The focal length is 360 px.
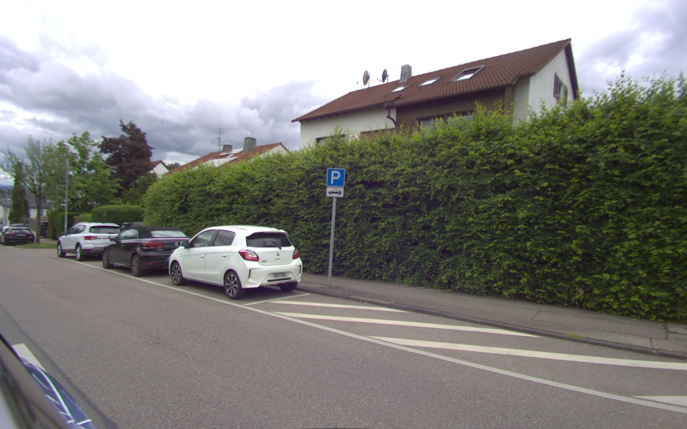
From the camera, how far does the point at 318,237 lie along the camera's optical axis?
10.6 metres

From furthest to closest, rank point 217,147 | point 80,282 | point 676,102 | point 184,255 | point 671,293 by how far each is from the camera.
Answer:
point 217,147 > point 80,282 > point 184,255 > point 676,102 > point 671,293

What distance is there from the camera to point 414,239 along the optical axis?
8751mm

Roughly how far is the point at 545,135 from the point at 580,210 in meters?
1.67

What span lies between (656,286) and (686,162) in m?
2.03

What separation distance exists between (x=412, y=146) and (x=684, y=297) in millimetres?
6081

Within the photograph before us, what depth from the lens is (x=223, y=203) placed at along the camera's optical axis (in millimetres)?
13595

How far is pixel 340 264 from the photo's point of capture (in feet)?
34.0

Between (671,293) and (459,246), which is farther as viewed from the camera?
(459,246)

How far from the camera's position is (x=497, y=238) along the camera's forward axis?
7450 millimetres

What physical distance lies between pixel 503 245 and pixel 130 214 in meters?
26.2

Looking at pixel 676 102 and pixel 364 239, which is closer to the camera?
pixel 676 102

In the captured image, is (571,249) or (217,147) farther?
(217,147)

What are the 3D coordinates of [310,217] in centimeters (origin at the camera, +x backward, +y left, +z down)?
(-1046, 83, 14)

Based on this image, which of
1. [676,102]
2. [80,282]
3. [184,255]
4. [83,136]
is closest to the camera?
[676,102]

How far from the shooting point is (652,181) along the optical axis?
590 centimetres

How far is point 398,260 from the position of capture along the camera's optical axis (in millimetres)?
9035

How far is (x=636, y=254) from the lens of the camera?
19.7ft

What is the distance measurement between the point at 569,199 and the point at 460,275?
2.54 m

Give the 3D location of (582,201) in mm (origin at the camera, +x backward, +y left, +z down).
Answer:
(-6543, -4473, -206)

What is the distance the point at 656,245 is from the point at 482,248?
2757 mm

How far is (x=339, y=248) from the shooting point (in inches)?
402

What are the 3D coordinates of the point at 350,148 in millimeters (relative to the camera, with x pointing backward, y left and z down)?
(-10879, -381, -1922)
